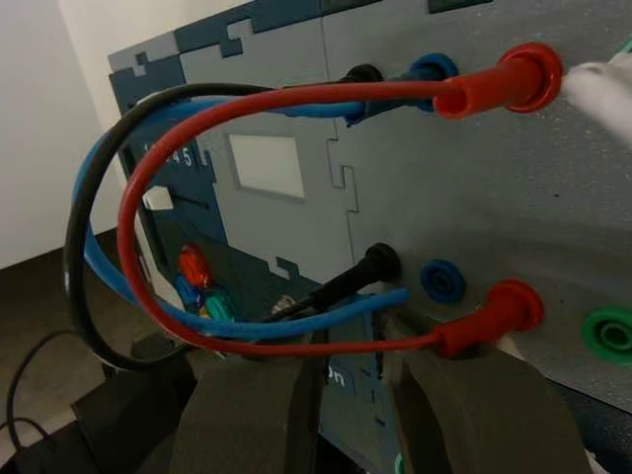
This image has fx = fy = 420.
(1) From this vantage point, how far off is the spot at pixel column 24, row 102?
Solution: ~0.572 m
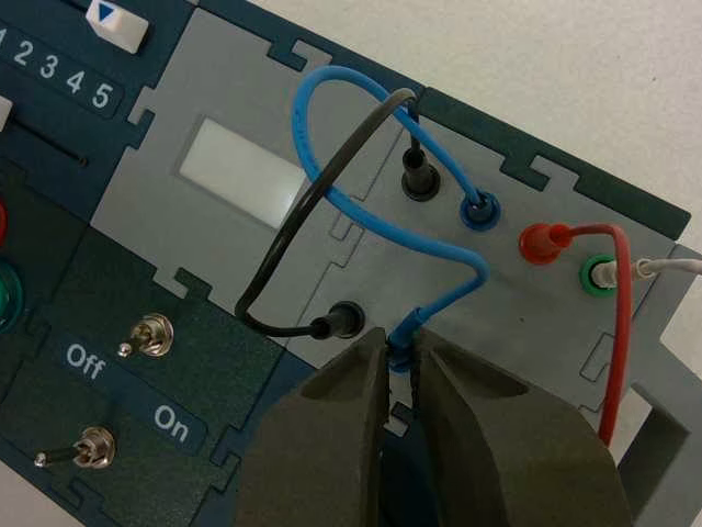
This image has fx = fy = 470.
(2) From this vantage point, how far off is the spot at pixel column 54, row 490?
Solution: ~0.199 m
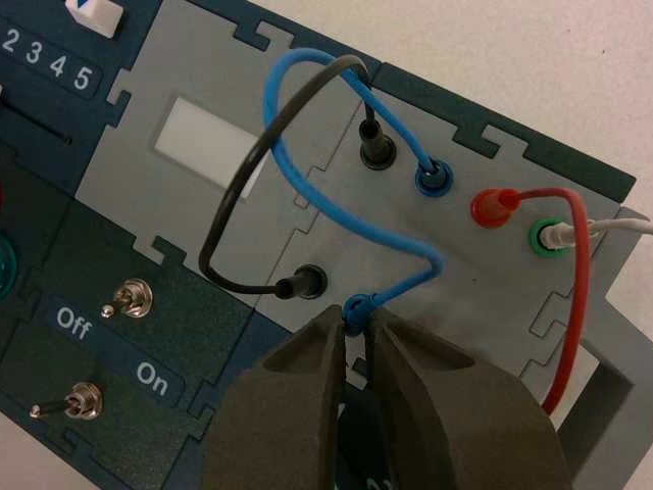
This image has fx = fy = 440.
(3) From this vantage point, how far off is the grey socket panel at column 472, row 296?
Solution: ~0.158 m
